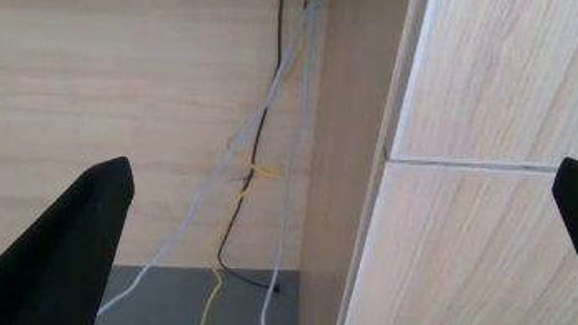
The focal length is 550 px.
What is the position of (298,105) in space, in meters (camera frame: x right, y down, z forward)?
(0.018, -0.093, 0.965)

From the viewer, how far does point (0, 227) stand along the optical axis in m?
1.24

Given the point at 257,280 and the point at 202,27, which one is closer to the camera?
the point at 202,27

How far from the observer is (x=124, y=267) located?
130.6cm

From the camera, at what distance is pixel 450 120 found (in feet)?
1.20

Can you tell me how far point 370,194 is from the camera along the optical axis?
42.7 cm

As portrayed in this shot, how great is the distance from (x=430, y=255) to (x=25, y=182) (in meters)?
0.94

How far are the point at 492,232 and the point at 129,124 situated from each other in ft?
2.46

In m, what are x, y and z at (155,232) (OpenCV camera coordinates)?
(-0.292, 0.159, 1.227)

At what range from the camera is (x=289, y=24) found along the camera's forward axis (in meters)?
0.85

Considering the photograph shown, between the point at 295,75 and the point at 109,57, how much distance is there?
12.00 inches

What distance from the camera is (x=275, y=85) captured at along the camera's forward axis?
0.93m

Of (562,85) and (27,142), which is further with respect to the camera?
(27,142)

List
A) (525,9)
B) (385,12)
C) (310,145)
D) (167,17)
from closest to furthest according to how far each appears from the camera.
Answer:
(525,9), (385,12), (167,17), (310,145)

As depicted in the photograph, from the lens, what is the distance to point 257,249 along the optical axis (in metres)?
1.25

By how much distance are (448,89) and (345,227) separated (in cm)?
21.7

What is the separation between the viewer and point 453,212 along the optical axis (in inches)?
16.56

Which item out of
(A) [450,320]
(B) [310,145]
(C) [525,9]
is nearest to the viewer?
(C) [525,9]

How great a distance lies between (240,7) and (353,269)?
50.9 cm

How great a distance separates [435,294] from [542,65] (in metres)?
0.24

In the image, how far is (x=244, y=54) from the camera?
2.968 feet

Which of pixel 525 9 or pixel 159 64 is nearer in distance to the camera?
pixel 525 9

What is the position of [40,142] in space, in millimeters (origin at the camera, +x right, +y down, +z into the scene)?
(-463, -34, 1059)
